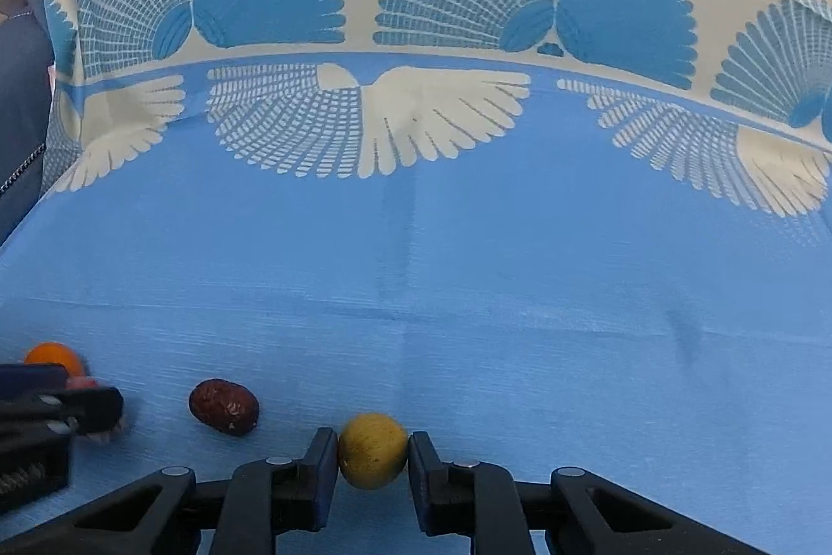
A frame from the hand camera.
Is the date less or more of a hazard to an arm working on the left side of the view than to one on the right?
more
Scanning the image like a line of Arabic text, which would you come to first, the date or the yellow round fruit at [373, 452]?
the yellow round fruit
